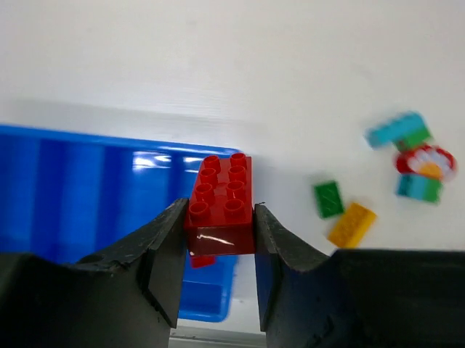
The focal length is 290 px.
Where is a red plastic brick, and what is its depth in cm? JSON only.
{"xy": [219, 219], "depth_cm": 12.4}
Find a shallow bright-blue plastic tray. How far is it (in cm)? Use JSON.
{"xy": [78, 191], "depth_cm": 40.4}
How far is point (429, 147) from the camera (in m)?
0.364
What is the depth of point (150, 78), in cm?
40.3
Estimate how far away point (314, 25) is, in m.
0.395
